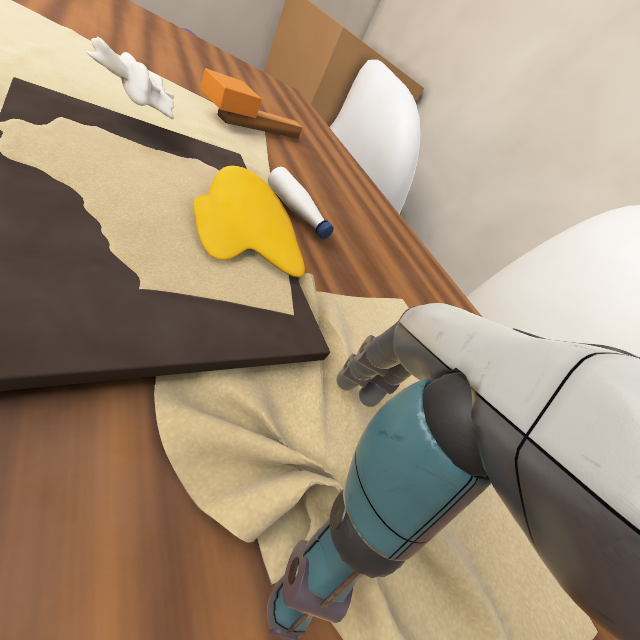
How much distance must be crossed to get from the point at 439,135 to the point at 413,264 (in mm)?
1163

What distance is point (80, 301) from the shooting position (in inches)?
7.60

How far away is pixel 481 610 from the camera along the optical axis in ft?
0.653

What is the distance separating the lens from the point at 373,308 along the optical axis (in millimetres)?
394

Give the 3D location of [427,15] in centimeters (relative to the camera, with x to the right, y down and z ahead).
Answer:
(50.7, -143.5, 142.7)

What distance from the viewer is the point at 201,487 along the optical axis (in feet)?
0.586

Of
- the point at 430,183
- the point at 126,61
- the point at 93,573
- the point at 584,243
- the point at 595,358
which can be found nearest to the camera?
the point at 595,358

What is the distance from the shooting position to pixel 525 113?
109.9 centimetres

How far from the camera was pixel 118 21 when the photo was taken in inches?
24.44

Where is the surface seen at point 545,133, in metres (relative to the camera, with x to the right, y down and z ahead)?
(0.782, -0.647, 1.050)

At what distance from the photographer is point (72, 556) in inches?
5.48

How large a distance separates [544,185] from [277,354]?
125.0 centimetres

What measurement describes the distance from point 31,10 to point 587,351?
2.613 ft

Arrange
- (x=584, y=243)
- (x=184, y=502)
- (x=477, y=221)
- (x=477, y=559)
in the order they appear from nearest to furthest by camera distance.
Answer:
(x=184, y=502) < (x=477, y=559) < (x=584, y=243) < (x=477, y=221)

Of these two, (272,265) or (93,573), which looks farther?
(272,265)

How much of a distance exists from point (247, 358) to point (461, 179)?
1.401 meters

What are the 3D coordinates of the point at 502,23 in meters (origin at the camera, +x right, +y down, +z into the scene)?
(0.701, -1.138, 1.163)

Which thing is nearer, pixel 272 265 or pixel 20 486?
pixel 20 486

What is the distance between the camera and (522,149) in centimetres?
110.7

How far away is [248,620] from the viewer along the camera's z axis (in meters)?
0.154

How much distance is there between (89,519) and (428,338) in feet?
0.601

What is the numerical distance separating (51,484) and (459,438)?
191mm
